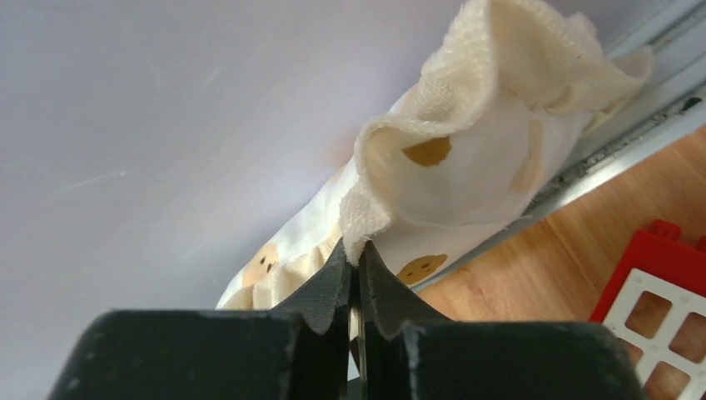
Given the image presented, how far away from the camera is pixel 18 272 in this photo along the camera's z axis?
0.153 m

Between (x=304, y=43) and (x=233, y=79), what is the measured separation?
25 millimetres

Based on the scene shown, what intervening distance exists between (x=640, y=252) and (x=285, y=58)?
15.0cm

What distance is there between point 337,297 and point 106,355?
0.057 metres

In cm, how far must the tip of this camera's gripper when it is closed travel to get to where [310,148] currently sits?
4.9

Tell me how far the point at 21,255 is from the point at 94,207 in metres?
0.040

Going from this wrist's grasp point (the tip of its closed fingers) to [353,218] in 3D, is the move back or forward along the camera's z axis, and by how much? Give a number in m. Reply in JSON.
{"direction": "back", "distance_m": 0.029}

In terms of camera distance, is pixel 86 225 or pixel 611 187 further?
pixel 611 187

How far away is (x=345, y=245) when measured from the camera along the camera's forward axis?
128 mm

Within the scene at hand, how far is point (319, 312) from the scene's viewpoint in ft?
0.248

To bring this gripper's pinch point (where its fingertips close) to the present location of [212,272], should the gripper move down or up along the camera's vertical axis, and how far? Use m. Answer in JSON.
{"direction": "down", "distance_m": 0.030}

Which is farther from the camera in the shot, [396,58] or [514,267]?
[514,267]

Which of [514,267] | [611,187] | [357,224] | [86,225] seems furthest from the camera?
[514,267]

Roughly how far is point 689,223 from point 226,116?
7.58 inches

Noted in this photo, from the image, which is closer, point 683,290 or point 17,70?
point 17,70

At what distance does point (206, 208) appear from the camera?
0.560 feet

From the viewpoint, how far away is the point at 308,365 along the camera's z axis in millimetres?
39

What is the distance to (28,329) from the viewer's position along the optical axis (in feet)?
0.663

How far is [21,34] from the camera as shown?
0.256ft

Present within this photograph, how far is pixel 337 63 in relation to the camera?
0.124m

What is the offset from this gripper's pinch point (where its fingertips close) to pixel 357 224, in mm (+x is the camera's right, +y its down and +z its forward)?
(1, -10, -29)

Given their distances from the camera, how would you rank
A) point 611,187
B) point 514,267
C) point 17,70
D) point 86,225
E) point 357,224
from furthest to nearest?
point 514,267, point 611,187, point 86,225, point 357,224, point 17,70

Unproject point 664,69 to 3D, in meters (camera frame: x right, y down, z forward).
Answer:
(0.144, -0.063, 0.168)

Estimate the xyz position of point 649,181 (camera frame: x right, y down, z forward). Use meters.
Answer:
(0.131, -0.010, 0.160)

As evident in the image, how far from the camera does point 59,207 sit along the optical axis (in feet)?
0.421

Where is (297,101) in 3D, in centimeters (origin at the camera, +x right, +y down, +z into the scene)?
(-2.3, -3.8, 13.3)

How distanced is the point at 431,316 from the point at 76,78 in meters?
0.105
